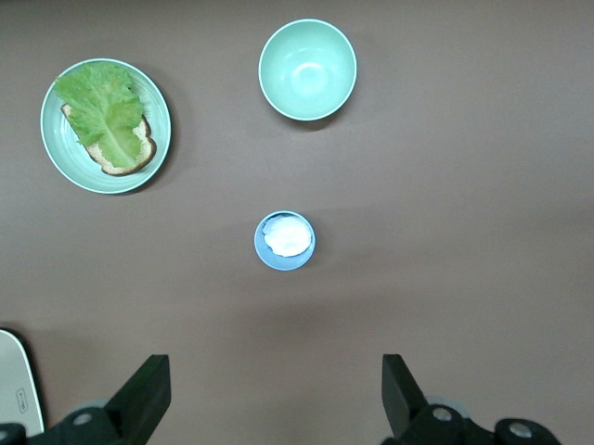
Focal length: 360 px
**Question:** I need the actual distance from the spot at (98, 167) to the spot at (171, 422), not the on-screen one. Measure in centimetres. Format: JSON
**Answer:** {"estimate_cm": 44.6}

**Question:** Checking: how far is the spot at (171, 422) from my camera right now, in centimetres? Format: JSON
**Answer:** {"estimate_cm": 61.7}

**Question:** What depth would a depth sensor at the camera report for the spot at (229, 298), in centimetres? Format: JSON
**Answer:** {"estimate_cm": 58.8}

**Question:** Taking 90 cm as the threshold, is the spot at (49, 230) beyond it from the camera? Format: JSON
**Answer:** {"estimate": false}

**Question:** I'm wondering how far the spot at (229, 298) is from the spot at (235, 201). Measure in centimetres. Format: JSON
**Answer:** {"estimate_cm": 15.9}

